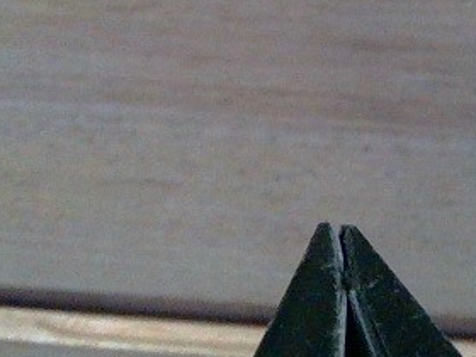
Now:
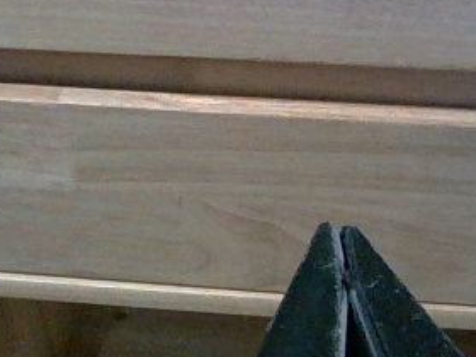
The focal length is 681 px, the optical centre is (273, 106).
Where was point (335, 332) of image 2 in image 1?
on the gripper
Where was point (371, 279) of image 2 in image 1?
on the gripper
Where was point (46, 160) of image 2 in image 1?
out of view
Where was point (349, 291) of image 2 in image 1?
on the gripper
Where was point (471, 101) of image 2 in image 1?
hidden
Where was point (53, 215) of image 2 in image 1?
out of view
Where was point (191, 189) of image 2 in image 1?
out of view
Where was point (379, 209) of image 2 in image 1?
out of view
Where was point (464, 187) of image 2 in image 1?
out of view
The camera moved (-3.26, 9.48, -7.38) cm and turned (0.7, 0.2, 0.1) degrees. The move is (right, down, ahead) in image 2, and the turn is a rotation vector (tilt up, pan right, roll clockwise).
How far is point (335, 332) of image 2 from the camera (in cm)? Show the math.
Match in image 1: it moves with the camera, so can't triangulate
Depth: about 7.5 cm
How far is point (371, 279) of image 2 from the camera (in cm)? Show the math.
Match in image 1: it moves with the camera, so can't triangulate
Depth: about 8.4 cm
